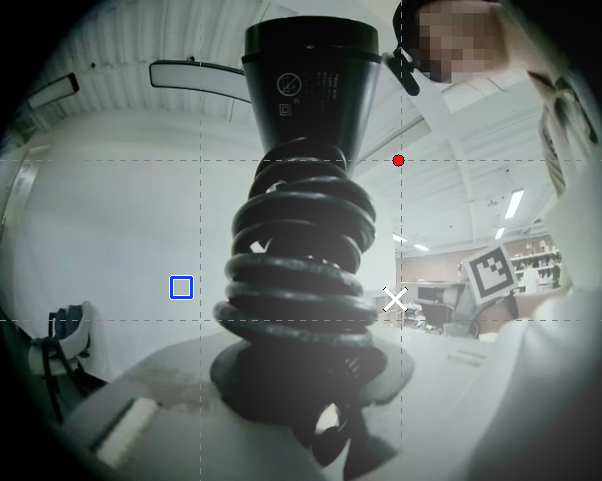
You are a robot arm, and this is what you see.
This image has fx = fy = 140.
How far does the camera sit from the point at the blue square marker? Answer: about 0.73 meters
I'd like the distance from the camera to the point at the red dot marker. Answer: about 1.38 meters
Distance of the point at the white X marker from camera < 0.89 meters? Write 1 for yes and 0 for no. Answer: 0
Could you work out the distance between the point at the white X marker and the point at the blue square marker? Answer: about 2.23 meters
